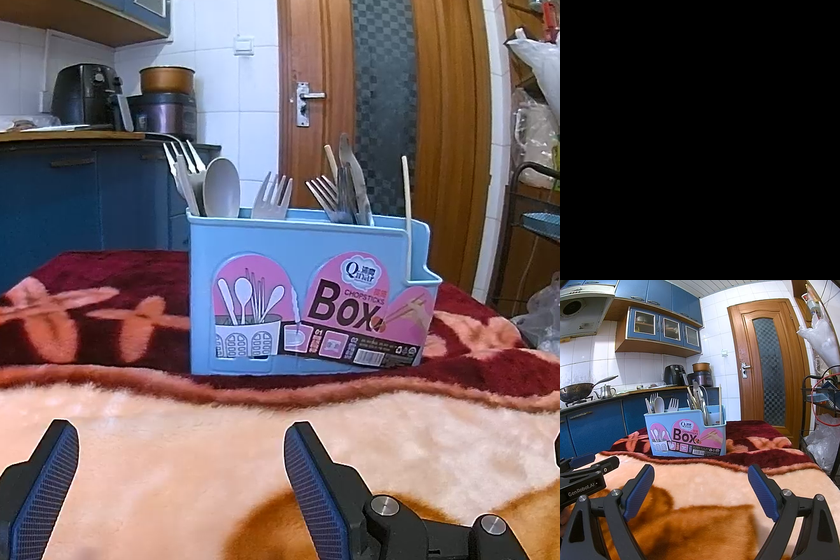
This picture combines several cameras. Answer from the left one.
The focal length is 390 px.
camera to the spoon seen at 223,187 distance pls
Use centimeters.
27.7 centimeters
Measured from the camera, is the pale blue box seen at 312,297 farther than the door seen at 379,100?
no
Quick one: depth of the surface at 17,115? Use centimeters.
108.0 centimeters
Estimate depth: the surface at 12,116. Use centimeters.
105.9 centimeters
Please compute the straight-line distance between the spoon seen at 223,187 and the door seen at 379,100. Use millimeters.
1349 millimeters
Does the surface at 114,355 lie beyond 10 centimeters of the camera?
yes
